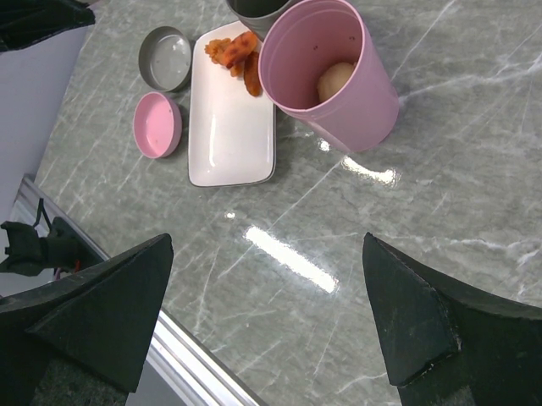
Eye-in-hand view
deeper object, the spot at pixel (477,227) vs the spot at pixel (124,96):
the spot at pixel (124,96)
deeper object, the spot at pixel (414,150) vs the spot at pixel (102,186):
the spot at pixel (102,186)
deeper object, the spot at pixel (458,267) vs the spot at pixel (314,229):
the spot at pixel (314,229)
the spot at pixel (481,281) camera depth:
346 millimeters
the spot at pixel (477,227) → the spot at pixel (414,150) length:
109 millimeters
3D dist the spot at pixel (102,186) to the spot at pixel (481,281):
667 millimeters
